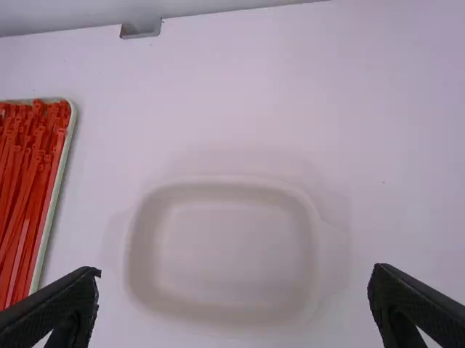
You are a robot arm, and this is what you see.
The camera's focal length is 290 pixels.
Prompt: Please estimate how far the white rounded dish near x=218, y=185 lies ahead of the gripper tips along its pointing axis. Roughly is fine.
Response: 19 cm

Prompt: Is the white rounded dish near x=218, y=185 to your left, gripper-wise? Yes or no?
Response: yes

